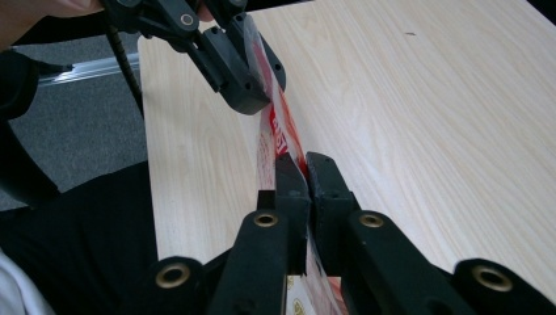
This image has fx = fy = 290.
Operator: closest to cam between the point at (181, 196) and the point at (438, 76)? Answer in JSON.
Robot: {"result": "point at (181, 196)"}
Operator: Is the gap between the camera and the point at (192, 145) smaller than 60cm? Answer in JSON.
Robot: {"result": true}
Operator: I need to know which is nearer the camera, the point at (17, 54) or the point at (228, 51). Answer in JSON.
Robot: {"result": "point at (228, 51)"}
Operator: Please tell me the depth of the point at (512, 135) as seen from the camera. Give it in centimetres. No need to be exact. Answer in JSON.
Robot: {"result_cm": 33}
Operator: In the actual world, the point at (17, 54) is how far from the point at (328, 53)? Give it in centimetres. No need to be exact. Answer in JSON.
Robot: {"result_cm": 36}
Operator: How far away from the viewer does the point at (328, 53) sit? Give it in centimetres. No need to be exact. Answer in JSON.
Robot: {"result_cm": 39}
